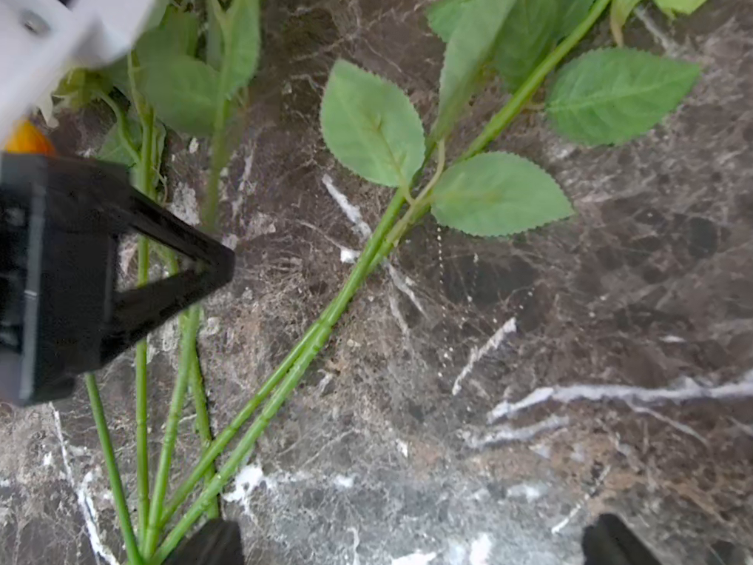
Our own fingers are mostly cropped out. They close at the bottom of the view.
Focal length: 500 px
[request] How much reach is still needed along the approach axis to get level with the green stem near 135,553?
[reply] 101 mm
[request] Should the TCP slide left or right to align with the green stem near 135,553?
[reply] left
